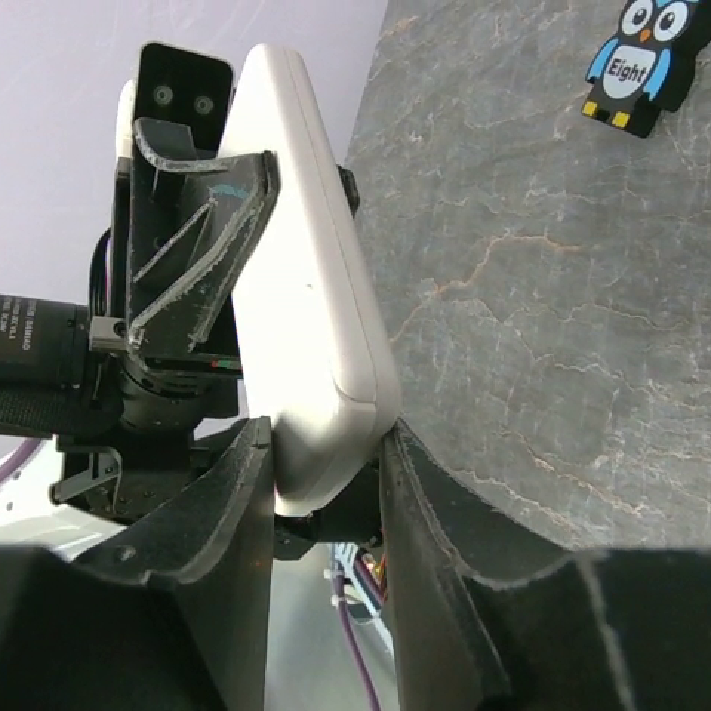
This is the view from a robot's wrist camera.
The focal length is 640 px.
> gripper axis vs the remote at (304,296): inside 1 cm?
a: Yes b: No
b
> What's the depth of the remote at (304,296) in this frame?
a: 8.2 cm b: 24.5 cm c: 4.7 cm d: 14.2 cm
d
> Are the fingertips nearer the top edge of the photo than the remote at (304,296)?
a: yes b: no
b
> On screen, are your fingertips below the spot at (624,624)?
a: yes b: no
b
